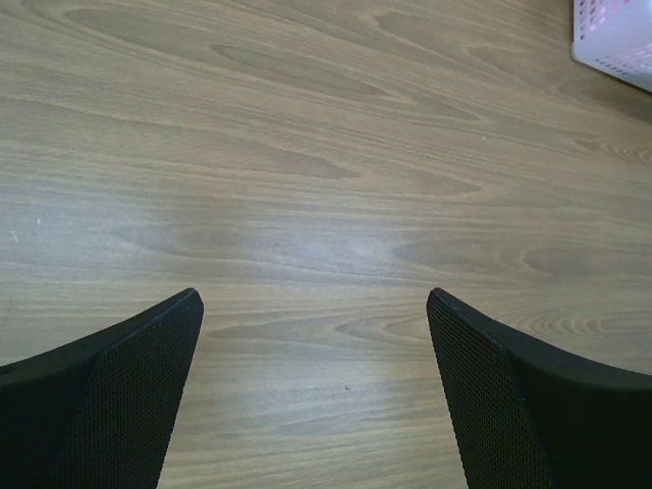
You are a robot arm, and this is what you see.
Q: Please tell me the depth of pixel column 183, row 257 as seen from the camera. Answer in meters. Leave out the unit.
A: 0.28
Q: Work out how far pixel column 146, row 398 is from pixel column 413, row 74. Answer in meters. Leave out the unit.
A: 0.36
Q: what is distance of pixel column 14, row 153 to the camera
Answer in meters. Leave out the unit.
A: 0.25
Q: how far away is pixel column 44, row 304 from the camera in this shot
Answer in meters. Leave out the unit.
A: 0.25
